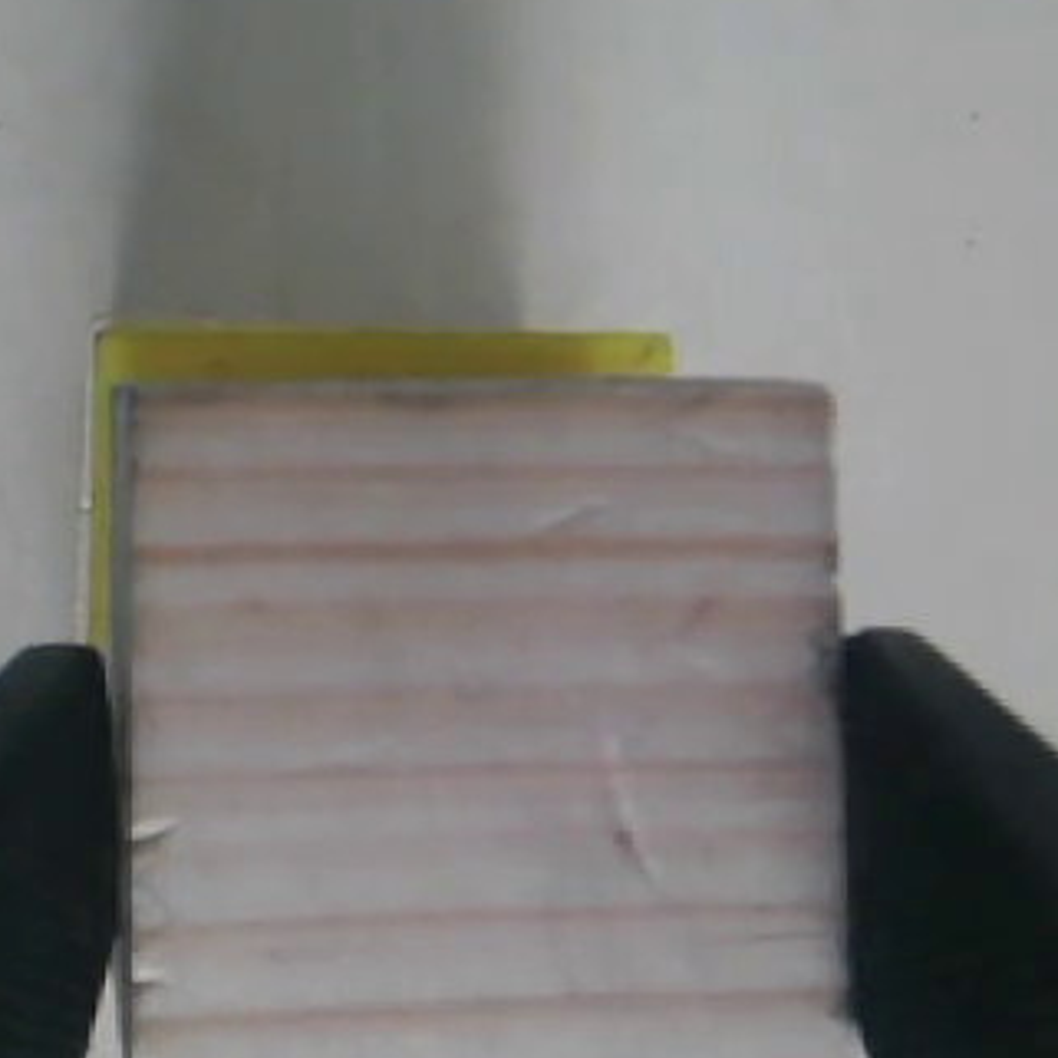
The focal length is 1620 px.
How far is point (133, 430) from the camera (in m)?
0.106
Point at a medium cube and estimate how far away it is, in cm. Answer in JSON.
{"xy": [482, 720], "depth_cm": 10.8}
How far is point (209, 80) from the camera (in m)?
0.308
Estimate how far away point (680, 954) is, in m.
0.108
